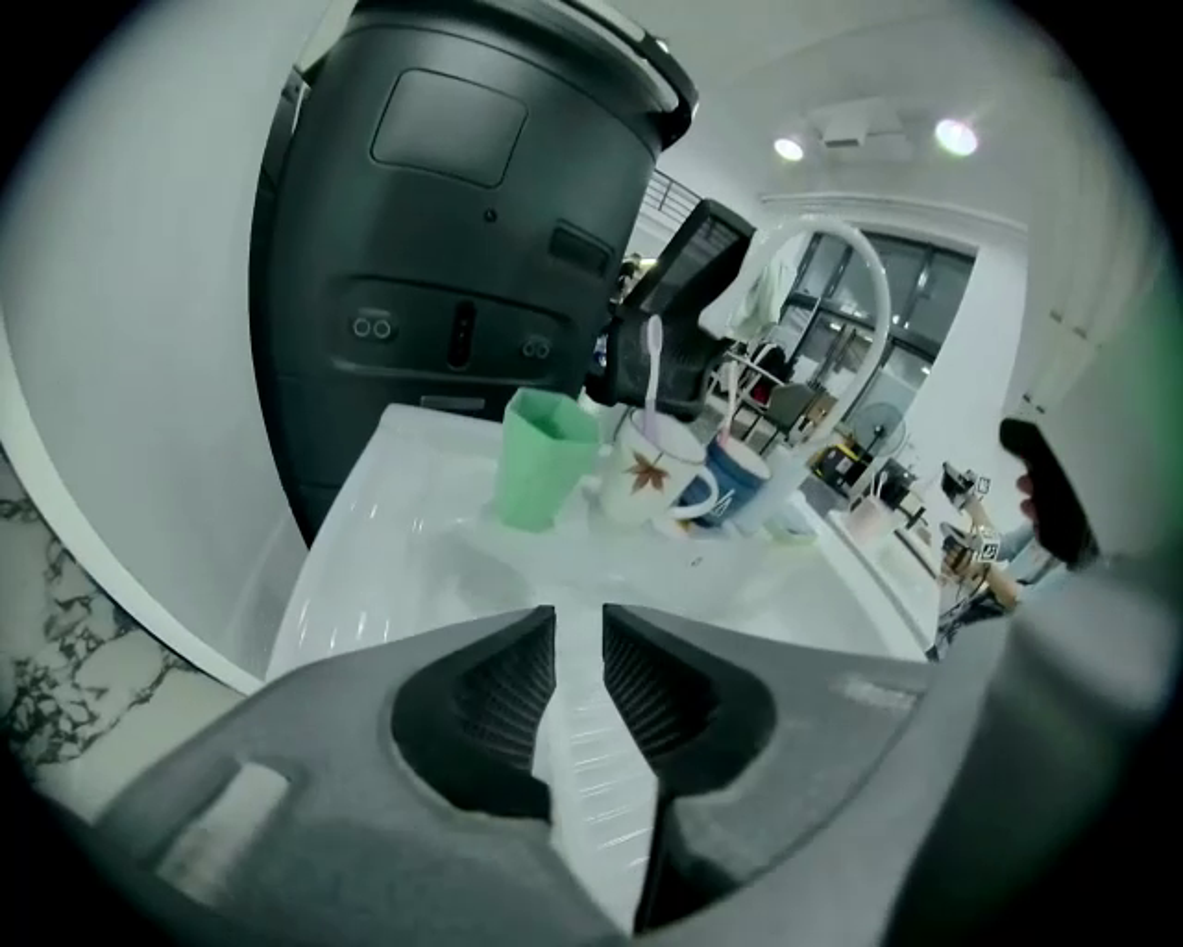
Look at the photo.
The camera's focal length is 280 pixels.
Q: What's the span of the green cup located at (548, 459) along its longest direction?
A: around 106 millimeters
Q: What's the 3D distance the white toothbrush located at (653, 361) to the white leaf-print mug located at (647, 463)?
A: around 98 millimeters
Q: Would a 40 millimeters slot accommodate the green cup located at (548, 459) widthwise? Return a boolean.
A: false
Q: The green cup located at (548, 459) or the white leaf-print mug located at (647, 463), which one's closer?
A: the green cup
